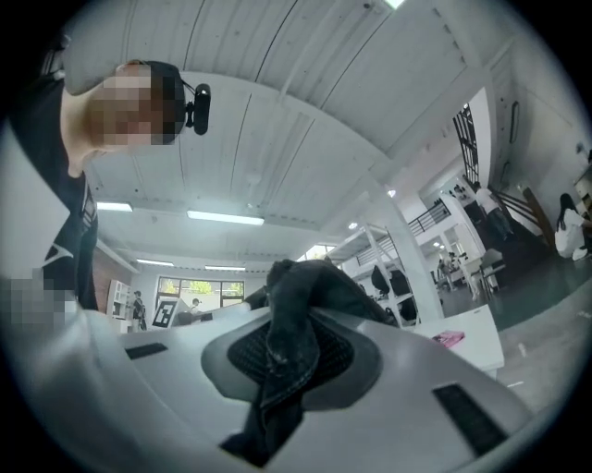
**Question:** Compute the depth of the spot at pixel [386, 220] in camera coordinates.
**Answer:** 1709 millimeters

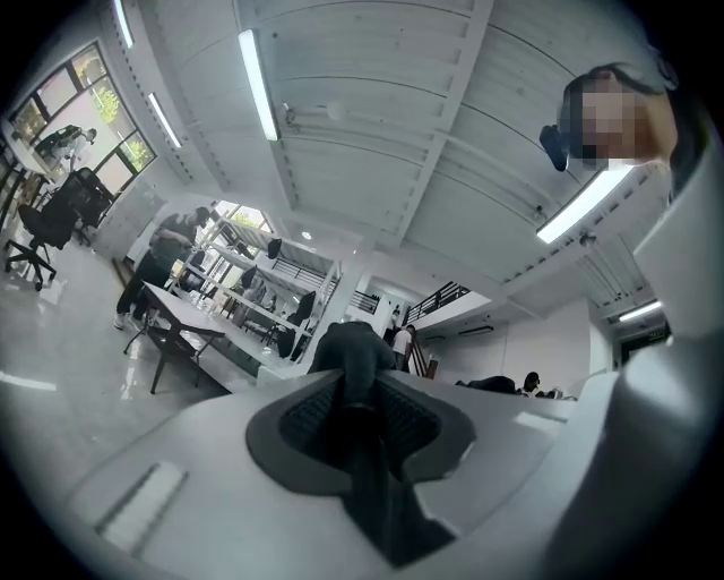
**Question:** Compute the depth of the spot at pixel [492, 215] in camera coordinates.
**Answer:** 1618 millimeters

